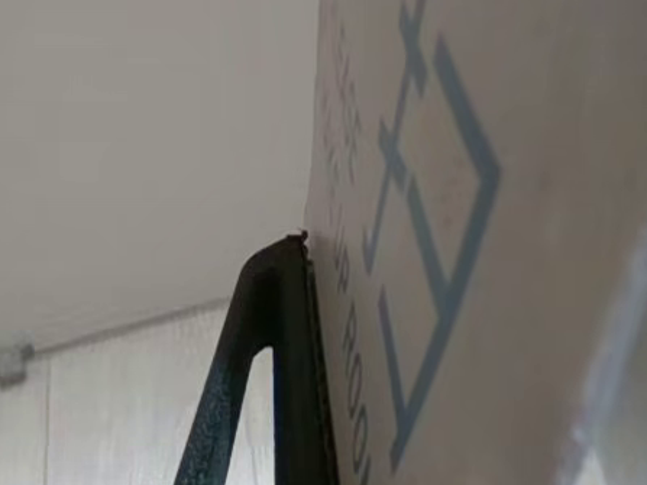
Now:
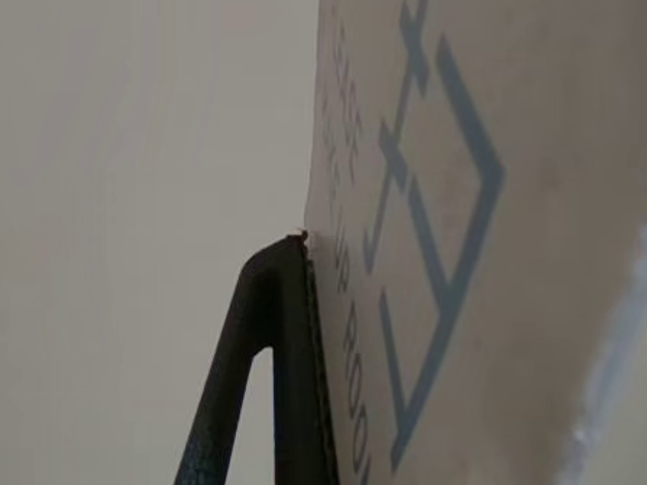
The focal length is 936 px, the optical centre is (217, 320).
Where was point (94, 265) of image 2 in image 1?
out of view
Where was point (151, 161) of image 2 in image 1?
out of view
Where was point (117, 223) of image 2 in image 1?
out of view
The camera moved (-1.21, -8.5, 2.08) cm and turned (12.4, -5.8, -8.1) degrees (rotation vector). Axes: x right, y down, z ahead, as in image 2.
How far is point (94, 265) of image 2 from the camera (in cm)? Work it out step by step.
Same point in image 1: out of view, so can't triangulate
Estimated depth ~ 53.6 cm
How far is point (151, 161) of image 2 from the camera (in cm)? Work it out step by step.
Same point in image 1: out of view, so can't triangulate
Estimated depth ~ 49.1 cm
